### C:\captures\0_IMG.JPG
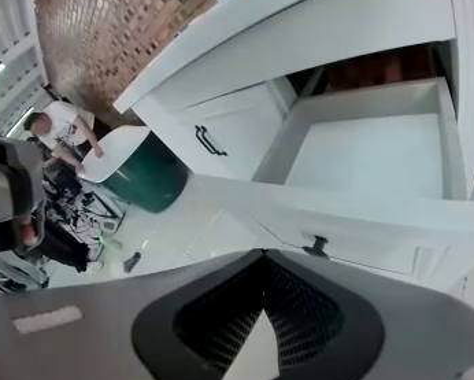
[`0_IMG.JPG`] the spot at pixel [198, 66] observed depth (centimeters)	38.3
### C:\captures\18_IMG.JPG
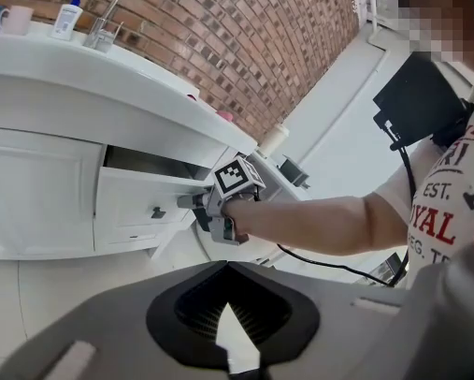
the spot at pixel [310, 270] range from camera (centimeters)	107.0
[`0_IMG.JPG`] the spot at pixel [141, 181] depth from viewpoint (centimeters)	143.1
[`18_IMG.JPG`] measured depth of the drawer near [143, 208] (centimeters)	35.4
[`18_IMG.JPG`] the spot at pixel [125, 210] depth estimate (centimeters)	31.7
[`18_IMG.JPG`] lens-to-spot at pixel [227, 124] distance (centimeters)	31.0
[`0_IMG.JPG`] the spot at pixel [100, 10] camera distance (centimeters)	100.4
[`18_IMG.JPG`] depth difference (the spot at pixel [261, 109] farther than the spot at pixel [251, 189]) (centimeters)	89.5
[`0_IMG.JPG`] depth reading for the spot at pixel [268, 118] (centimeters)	41.1
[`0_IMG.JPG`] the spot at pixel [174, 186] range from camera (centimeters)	158.7
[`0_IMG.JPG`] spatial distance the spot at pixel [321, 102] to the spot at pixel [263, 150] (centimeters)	21.6
